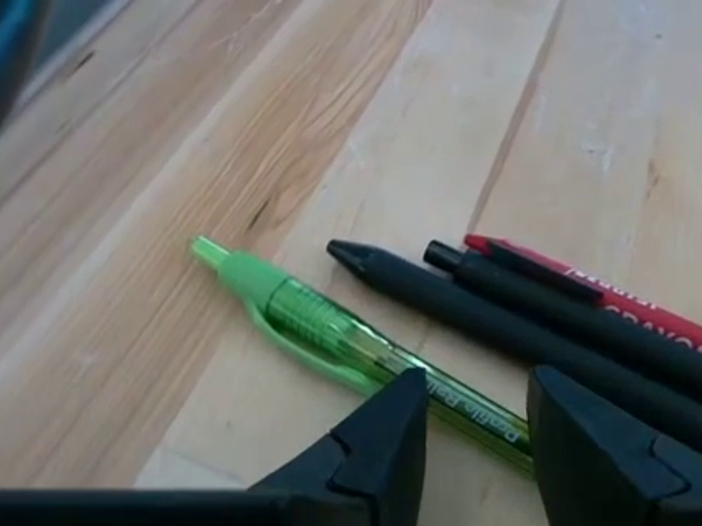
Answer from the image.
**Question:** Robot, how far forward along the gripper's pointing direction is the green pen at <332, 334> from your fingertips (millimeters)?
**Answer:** approx. 10 mm

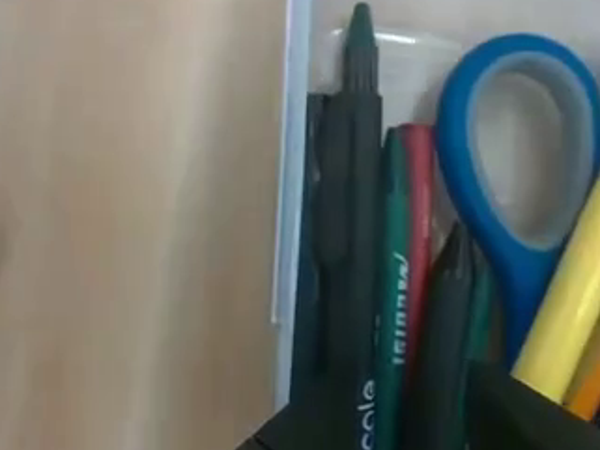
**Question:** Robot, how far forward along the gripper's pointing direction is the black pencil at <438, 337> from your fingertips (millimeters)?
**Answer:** approx. 16 mm

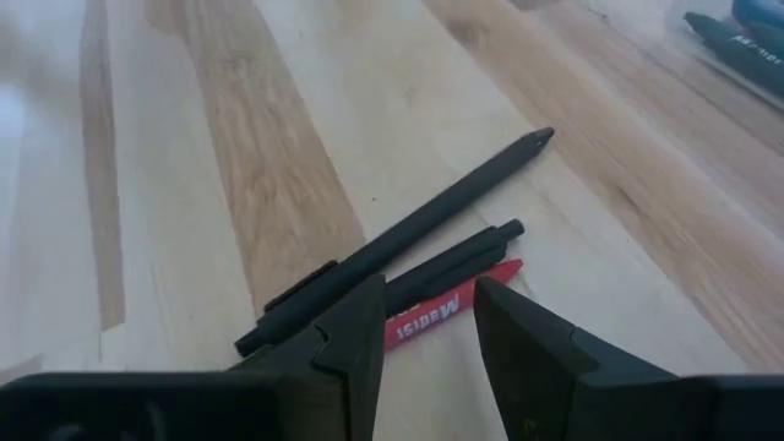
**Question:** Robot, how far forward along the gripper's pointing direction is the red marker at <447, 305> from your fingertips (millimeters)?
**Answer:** approx. 18 mm

